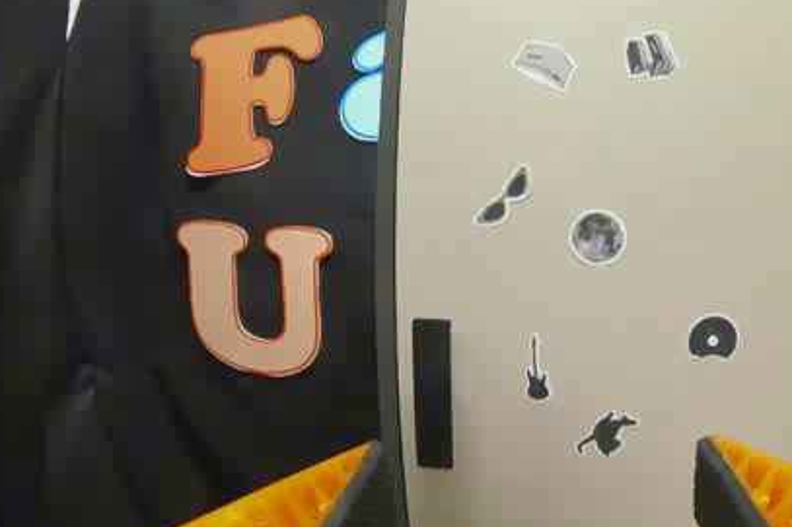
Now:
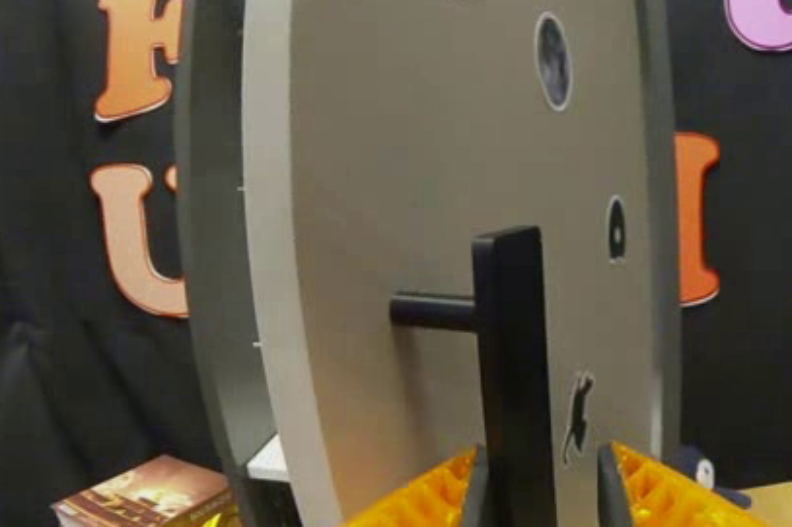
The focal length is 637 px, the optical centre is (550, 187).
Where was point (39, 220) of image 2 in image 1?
[114, 268]
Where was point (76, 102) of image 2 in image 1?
[163, 152]
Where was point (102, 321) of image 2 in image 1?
[173, 372]
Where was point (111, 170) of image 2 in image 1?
[201, 225]
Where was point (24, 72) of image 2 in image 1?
[105, 114]
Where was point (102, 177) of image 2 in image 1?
[189, 232]
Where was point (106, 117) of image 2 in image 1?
[198, 172]
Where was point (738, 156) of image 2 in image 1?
out of view
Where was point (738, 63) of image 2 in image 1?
out of view
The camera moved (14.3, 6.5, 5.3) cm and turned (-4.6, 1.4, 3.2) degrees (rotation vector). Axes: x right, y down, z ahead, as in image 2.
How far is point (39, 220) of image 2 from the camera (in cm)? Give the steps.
Match in image 1: (114, 268)
Lens distortion: too large to triangulate
Estimated depth ≈ 91.1 cm
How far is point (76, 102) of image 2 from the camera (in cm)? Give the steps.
Match in image 1: (163, 152)
Lens distortion: too large to triangulate
Estimated depth ≈ 93.8 cm
